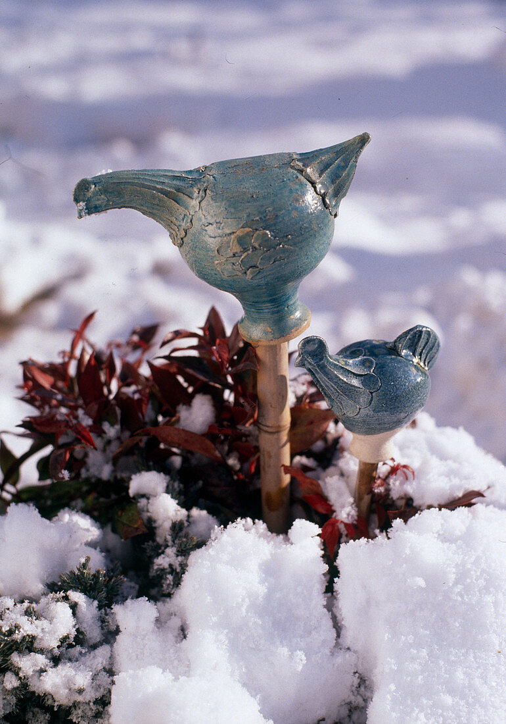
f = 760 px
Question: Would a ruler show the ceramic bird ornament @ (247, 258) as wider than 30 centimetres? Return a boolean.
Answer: False

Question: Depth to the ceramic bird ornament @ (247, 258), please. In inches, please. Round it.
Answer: The depth of the ceramic bird ornament @ (247, 258) is 21 inches.

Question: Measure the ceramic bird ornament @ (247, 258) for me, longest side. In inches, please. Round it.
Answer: The real-world length of the ceramic bird ornament @ (247, 258) comes to approximately 11 inches.

